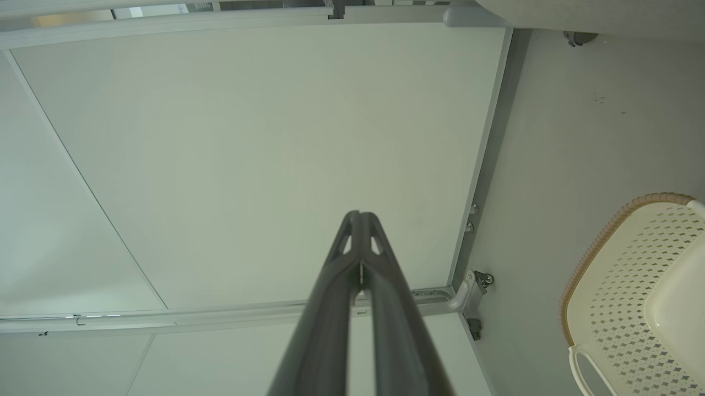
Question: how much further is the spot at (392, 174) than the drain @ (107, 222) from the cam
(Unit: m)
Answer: drain not found

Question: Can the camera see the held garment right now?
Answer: no

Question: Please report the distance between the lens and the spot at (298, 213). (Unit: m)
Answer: 0.868 m

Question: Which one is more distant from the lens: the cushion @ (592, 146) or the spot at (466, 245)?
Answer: not in view

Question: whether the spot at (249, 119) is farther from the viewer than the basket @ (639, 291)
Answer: yes

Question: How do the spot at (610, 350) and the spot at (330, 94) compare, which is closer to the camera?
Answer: the spot at (610, 350)

